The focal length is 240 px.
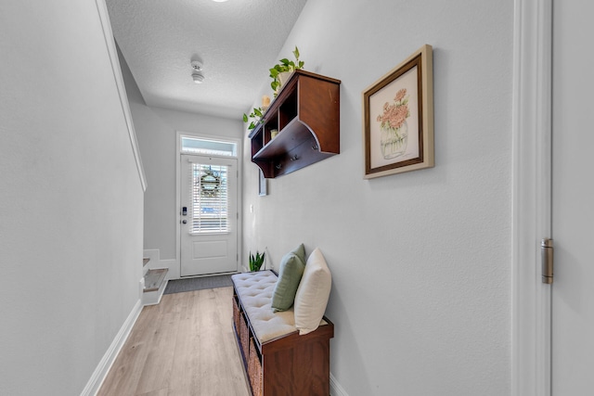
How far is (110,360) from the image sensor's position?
176 centimetres

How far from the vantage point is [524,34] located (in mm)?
601

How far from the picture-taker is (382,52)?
109 cm

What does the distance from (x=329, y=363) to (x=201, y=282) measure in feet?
9.34

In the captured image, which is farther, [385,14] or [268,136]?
[268,136]

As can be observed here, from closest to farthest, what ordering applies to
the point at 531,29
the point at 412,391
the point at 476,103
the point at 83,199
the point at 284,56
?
1. the point at 531,29
2. the point at 476,103
3. the point at 412,391
4. the point at 83,199
5. the point at 284,56

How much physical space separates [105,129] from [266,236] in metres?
1.75

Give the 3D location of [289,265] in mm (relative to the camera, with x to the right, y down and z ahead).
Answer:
(-51, 435, 1556)

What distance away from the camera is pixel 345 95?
4.48 ft

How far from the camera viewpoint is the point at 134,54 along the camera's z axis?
2488 mm

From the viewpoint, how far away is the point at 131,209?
2332mm

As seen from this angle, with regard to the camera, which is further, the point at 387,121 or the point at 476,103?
the point at 387,121

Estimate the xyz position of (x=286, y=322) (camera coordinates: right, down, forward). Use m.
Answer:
(-0.06, 0.72, 1.41)

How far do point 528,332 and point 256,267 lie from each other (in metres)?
2.38

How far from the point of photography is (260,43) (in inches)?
92.0

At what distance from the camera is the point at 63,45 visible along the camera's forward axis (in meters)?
1.22

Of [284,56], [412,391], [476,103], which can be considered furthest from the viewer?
[284,56]

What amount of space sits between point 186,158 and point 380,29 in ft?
11.9

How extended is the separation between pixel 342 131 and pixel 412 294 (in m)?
0.90

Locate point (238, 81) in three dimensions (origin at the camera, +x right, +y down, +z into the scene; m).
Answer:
(-0.72, -1.46, 3.02)

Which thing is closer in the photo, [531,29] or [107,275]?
[531,29]

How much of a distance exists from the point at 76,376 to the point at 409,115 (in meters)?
2.06

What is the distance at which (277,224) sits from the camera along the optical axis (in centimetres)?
245
